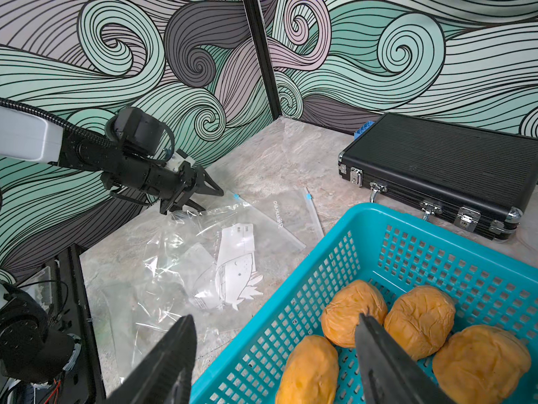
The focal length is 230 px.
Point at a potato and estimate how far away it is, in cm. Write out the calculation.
Location: (308, 382)
Edges: (285, 368), (337, 375)
Span in pixels = √((337 - 285)² + (375 - 368)²) = 52 px
Real span ≈ 5.9 cm
Distance = focal length × real span / span in pixels = 230 × 5.9 / 52 = 26.1 cm
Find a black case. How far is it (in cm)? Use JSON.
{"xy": [460, 171], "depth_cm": 38.8}
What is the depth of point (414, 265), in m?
0.315
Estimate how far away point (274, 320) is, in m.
0.261
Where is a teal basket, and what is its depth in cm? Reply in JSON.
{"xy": [382, 247], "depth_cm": 33.8}
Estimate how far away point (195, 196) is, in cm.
61.9
